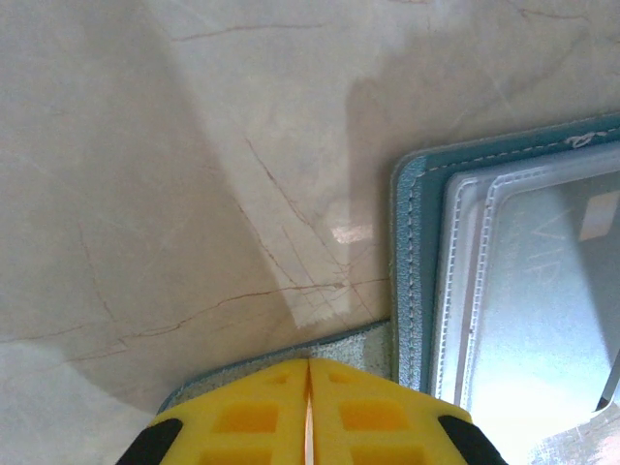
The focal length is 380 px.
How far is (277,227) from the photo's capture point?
2.96 inches

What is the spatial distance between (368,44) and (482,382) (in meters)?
0.093

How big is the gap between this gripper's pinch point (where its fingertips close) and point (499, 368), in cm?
5.4

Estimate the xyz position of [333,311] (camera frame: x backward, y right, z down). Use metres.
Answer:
(-0.088, 0.007, 0.018)

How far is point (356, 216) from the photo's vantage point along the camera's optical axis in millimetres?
79

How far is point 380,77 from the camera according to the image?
6.8 centimetres

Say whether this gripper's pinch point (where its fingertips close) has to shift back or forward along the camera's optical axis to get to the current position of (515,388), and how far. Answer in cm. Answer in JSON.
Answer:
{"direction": "forward", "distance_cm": 1.9}

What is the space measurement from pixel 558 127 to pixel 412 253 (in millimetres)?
40

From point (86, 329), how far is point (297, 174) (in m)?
0.051

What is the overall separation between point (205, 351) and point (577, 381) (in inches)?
4.64

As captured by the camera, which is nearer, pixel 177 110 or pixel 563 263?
pixel 177 110

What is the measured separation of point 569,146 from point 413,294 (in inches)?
1.78

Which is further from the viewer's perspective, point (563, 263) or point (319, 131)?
point (563, 263)

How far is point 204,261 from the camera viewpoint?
74 millimetres

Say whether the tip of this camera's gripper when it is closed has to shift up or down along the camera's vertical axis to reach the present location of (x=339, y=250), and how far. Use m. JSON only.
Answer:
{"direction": "up", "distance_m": 0.032}

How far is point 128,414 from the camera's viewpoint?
3.37 inches

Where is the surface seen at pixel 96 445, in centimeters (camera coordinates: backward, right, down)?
(-8.7, -4.8, 4.9)

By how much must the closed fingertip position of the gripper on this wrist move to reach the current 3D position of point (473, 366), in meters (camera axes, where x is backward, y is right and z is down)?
(-0.008, 0.044, 0.000)

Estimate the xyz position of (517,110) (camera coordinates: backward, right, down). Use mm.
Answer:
(-78, 44, -25)

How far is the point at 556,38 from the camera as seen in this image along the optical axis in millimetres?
73

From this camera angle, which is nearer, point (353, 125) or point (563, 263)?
point (353, 125)

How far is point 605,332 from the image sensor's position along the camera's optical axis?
111 millimetres

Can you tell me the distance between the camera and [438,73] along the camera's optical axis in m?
0.070

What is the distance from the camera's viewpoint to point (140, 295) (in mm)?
74
